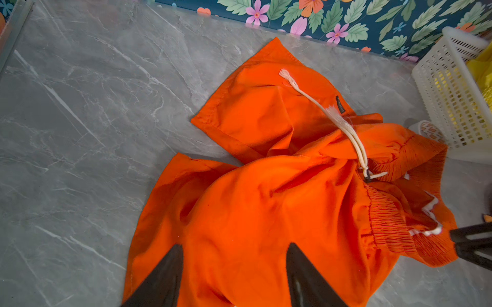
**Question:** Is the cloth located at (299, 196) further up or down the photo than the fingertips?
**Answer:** Up.

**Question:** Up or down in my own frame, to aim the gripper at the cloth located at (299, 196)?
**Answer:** Down.

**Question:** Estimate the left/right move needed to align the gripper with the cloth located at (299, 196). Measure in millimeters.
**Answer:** Right 99 mm.

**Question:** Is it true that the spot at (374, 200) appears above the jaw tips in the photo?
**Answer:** Yes.

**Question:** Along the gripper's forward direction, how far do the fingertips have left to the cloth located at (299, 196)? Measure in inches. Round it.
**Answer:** 6 in.

